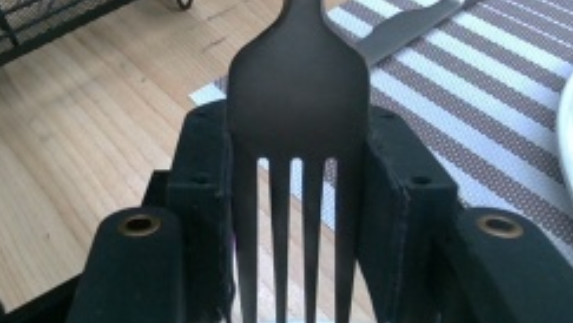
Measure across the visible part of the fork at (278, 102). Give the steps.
Real size ≈ 2.3 cm
Edges: (227, 102), (369, 102)
Size in the image = 369 − 227 = 142 px
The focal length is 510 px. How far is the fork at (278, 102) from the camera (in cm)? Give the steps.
Depth = focal length × real size / size in the image = 510 × 2.3 / 142 = 8.3 cm
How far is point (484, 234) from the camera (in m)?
0.067
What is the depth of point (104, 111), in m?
0.255
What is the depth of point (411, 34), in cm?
26.5
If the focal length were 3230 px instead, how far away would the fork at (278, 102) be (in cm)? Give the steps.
Depth = focal length × real size / size in the image = 3230 × 2.3 / 142 = 52.3 cm
